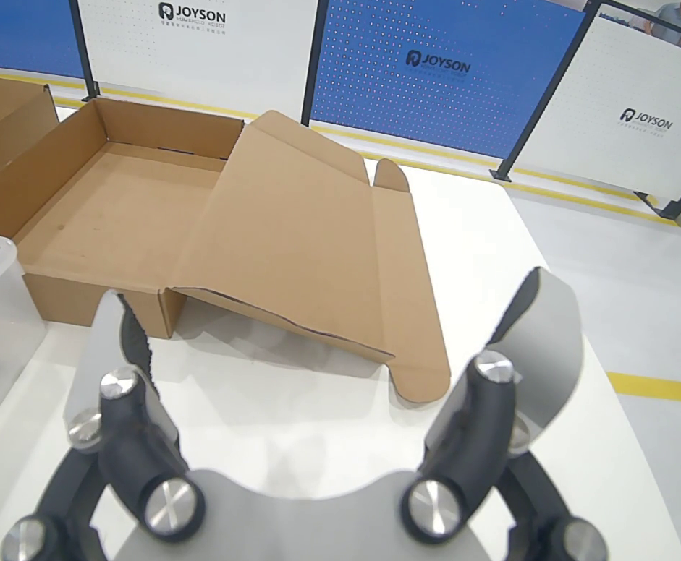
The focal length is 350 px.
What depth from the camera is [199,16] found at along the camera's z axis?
1865 millimetres

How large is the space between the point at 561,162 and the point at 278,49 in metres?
2.02

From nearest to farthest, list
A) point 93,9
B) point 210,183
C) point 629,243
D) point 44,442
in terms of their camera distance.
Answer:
point 44,442 → point 210,183 → point 93,9 → point 629,243

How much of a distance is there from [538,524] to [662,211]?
11.554 feet

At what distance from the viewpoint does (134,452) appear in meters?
0.07

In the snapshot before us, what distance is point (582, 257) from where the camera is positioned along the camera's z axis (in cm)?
197.6

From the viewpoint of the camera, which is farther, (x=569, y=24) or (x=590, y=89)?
(x=590, y=89)

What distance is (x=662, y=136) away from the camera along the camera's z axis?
227.3 cm

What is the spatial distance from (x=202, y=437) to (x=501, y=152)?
2713mm

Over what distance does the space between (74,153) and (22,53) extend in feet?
8.85

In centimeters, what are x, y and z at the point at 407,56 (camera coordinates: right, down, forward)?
(40.1, -132.6, 203.2)

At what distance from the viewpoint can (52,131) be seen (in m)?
0.36

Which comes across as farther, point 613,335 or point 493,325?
point 613,335

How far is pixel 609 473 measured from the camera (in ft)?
1.01

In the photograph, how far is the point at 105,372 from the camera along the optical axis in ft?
0.27

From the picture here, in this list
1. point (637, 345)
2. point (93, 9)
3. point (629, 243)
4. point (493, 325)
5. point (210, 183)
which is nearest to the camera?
point (493, 325)

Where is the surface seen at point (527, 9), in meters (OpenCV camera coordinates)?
(1.014, -1.460, 1.840)

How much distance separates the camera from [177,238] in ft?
1.24

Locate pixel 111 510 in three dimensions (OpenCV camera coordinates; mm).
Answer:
(-147, 150, 205)

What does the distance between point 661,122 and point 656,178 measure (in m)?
0.44

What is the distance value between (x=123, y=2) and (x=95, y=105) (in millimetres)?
2145

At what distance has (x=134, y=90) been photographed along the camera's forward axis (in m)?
2.16

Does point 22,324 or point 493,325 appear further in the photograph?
point 493,325
